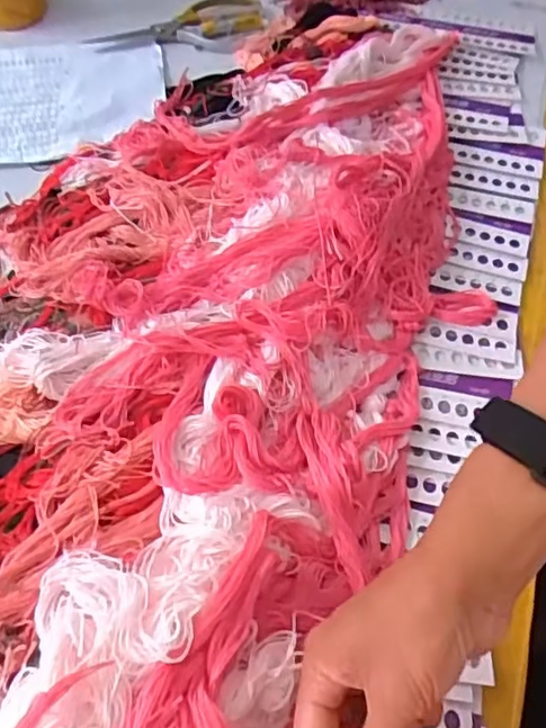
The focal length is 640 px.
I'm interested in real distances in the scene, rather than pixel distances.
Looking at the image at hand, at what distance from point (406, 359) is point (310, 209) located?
0.15m

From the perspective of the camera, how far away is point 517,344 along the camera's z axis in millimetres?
538

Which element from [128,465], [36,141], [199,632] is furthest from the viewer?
[36,141]

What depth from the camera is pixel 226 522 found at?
1.295 ft

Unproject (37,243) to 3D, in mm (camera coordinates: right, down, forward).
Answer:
(-211, -108, 564)

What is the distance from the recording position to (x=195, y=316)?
49.2 cm

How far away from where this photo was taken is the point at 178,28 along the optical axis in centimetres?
77.2

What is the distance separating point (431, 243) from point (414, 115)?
0.17m

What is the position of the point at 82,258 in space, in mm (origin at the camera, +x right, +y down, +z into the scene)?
(-157, -88, 522)

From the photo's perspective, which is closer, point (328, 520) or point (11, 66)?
point (328, 520)

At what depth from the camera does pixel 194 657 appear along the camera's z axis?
34.6 centimetres

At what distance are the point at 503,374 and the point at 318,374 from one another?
156 mm

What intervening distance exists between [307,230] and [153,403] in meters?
0.19

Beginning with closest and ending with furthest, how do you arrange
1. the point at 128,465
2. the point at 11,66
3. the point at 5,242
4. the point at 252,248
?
the point at 128,465, the point at 252,248, the point at 5,242, the point at 11,66

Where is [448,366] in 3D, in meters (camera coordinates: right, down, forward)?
(0.144, 0.002, 0.526)

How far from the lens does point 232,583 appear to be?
370 mm

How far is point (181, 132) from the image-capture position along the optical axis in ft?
1.94

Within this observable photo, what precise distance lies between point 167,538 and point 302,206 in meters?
0.30

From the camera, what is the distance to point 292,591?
410 mm

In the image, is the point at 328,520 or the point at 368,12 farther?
the point at 368,12

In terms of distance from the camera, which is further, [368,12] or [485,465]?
[368,12]

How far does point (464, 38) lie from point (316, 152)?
0.33 meters

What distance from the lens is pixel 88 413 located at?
0.45 meters
